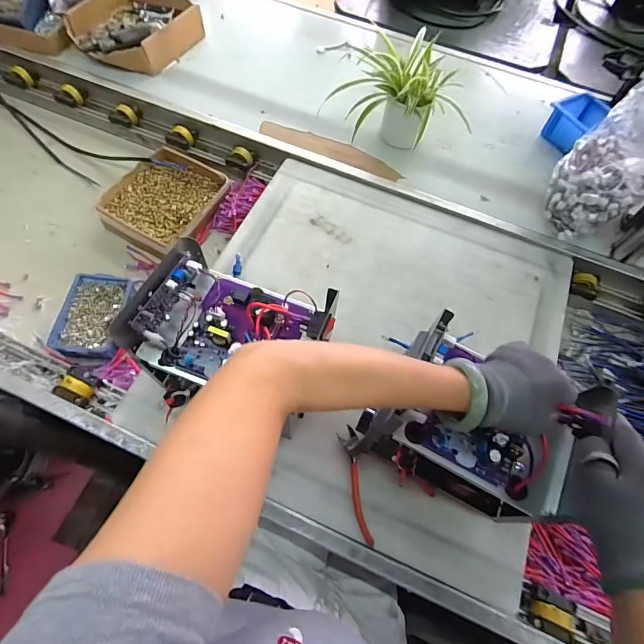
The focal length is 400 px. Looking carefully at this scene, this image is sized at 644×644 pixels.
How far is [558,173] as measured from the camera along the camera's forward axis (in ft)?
2.443

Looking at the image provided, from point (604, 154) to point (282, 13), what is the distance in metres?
0.932

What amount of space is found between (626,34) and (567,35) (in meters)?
0.160

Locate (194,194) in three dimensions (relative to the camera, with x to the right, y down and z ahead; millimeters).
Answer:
(-266, -266, 828)

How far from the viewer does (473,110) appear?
924 mm

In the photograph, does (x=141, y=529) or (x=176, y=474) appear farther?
(x=176, y=474)

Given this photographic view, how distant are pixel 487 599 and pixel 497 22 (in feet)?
4.384

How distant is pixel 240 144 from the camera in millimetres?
873

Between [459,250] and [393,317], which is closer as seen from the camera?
[393,317]

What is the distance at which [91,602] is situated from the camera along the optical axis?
165mm

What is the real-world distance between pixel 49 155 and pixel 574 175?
1.088 meters

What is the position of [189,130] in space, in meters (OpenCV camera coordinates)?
(-0.294, -0.427, 0.884)

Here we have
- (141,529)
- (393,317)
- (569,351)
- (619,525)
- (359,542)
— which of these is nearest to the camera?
(141,529)

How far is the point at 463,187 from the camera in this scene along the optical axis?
817 mm

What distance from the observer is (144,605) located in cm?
17.2

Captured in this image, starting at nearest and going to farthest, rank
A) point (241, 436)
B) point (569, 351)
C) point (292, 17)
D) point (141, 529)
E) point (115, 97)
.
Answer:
1. point (141, 529)
2. point (241, 436)
3. point (569, 351)
4. point (115, 97)
5. point (292, 17)

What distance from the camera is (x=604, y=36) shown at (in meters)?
1.071

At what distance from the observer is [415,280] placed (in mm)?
701

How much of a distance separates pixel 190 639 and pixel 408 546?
1.425 feet

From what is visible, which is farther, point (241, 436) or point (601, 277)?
point (601, 277)

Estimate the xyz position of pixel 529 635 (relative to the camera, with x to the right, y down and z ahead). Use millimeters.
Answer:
(249, 378, 477)

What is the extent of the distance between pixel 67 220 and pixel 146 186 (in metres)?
0.176

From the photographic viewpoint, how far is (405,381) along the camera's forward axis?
35.3 cm
